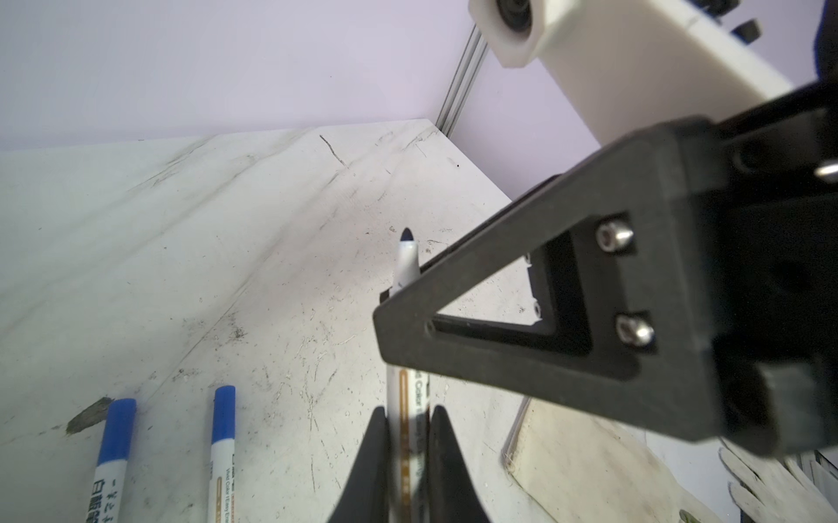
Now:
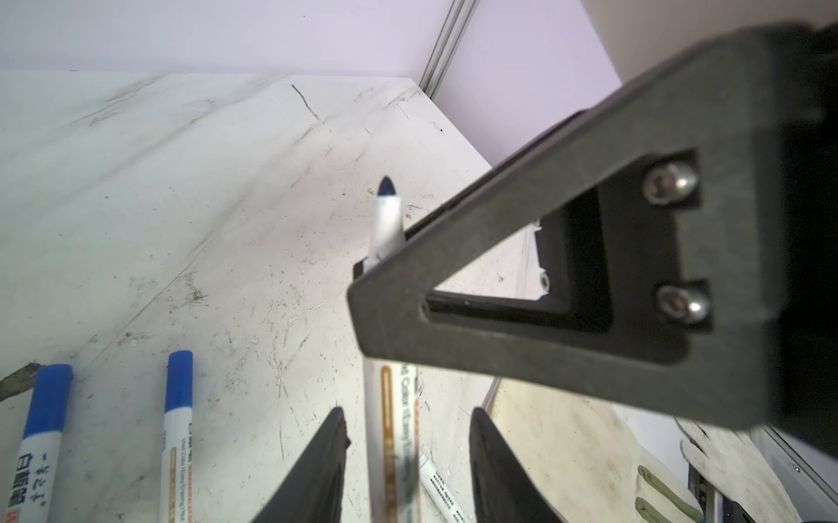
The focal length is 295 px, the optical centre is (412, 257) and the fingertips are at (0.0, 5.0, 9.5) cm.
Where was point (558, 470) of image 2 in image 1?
[590, 512]
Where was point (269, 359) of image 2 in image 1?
[302, 393]
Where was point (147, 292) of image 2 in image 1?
[197, 332]
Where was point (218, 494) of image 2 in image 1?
out of view
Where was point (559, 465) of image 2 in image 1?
[590, 506]
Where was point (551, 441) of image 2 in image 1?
[581, 480]
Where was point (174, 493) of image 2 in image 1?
[220, 520]
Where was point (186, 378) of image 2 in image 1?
[229, 411]
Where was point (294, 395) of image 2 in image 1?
[324, 428]
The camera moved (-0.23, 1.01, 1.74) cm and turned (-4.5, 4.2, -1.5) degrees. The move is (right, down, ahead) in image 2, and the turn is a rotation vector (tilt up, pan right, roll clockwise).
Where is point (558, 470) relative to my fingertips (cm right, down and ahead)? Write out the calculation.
Match in image 1: (590, 512)
Lens distortion: small, but non-square pixels can throw off triangulation
Depth ≈ 27.4 cm
Right of the camera ≈ 13.6 cm
Down from the camera ≈ 18.6 cm
Offset = (right, down, depth) - fingertips = (13.6, 18.6, 27.4) - (0.0, 5.0, 9.5) = (13.6, 13.6, 17.9) cm
Between the fingers? no
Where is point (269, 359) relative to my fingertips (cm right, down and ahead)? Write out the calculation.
Match in image 1: (302, 393)
Lens distortion: small
With the camera's turn undone = (302, 393) rotated by (4.5, -4.2, 1.5) degrees = (277, 366)
Shift in x = 277 - 269 = 8 px, too small to triangulate
Depth ≈ 22.6 cm
Right of the camera ≈ -10.9 cm
Down from the camera ≈ 7.4 cm
Offset = (right, down, depth) - fingertips = (-10.9, 7.4, 22.6) - (0.0, 5.0, 9.5) = (-10.9, 2.4, 13.1) cm
Between the fingers? no
